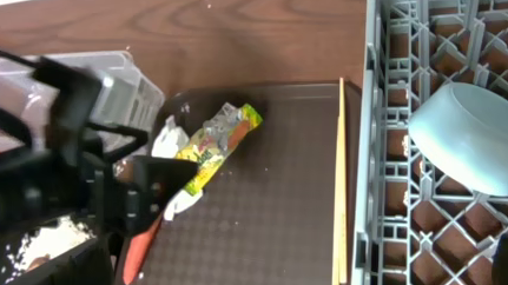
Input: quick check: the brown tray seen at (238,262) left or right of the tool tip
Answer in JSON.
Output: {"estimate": "left"}
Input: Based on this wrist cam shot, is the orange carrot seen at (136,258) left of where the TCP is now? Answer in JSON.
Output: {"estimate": true}
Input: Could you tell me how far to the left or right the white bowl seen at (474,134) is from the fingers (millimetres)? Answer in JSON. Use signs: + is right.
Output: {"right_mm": 140}
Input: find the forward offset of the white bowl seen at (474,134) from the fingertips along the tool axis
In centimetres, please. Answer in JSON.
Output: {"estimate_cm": 20.7}
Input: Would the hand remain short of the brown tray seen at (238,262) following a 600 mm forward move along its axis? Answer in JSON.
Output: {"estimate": false}
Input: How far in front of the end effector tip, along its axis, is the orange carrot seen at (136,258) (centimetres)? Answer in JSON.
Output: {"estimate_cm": 28.8}
